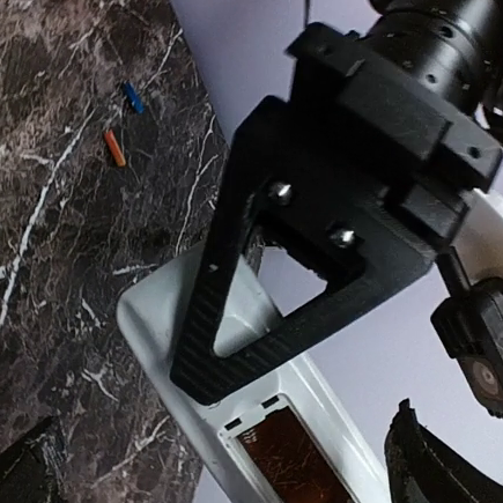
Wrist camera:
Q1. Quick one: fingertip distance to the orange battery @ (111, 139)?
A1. 364 millimetres

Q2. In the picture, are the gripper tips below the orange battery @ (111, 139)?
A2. yes

